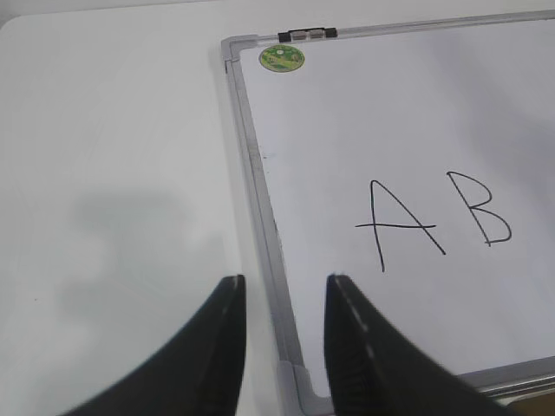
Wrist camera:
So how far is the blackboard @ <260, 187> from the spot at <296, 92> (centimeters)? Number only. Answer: 14.2
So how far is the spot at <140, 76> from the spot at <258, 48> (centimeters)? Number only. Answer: 14.6
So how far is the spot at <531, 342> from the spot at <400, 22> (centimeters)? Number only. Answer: 42.5
